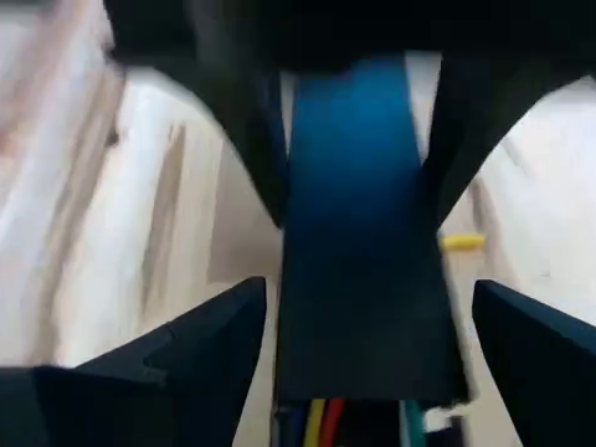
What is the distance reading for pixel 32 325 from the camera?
15.2 centimetres

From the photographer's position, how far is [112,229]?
0.173 meters

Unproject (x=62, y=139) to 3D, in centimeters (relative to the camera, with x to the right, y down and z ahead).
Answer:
(-10.8, -3.9, 19.5)

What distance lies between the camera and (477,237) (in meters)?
0.180

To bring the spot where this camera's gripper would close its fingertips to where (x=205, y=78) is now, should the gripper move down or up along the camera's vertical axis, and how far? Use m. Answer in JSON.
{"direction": "up", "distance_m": 0.056}

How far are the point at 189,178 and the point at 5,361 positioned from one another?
0.095 m

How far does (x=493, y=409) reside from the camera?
14.2 cm

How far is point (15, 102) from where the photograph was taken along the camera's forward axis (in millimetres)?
205

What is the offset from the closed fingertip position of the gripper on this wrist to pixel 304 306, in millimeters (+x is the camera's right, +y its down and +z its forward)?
(-18, 3, 6)

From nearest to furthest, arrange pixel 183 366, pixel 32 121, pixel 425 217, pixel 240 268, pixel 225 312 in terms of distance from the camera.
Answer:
pixel 183 366, pixel 225 312, pixel 425 217, pixel 240 268, pixel 32 121

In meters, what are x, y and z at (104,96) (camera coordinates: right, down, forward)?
(-0.096, -0.064, 0.211)

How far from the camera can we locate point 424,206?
131 millimetres

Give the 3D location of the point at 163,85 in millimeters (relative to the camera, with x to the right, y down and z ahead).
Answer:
(-70, -73, 218)

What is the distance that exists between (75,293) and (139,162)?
2.55 inches

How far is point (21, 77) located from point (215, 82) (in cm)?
16.4

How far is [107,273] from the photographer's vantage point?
0.536 feet

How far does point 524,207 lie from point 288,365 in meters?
0.150

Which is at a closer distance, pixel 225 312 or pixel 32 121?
pixel 225 312

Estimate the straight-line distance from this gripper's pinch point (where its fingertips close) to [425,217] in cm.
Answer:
3.7

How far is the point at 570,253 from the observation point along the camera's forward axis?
0.179 meters

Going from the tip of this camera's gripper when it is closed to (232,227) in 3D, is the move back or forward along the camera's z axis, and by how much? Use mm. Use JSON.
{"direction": "forward", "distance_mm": 69}

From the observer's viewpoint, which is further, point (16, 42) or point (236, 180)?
point (16, 42)

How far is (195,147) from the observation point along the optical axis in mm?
198

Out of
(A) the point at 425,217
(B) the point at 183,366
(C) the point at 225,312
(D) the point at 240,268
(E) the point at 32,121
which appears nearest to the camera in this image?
(B) the point at 183,366

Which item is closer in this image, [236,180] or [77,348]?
[77,348]

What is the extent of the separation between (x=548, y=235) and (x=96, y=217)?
0.205 m

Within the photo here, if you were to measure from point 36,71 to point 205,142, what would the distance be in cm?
9.7
